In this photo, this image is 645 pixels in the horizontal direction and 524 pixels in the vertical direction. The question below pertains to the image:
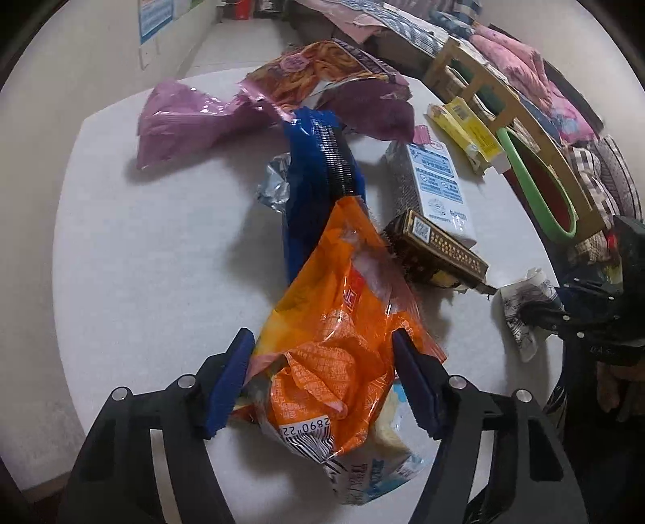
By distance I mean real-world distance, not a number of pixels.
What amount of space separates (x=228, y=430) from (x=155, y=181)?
18.1 centimetres

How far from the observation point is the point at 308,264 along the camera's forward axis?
118mm

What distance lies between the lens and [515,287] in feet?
0.575

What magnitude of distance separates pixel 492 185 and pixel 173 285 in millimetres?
367

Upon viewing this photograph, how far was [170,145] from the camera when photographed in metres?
0.142

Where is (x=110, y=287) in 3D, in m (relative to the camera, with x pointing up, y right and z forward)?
(-0.010, -0.140, 0.118)

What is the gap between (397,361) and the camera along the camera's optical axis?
0.325 feet

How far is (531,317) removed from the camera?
0.160m

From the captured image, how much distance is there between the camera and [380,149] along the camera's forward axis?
0.217m

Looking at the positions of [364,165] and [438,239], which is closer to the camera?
[438,239]

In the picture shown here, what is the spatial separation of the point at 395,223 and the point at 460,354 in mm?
116

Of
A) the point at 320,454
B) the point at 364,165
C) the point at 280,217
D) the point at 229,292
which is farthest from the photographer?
the point at 364,165

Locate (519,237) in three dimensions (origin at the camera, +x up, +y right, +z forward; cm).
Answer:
(4.4, 25.2, 24.1)

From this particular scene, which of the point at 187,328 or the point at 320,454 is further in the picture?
the point at 187,328

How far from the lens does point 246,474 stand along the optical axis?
103 millimetres

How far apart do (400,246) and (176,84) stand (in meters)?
0.197

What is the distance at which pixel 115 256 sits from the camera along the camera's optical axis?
0.125m
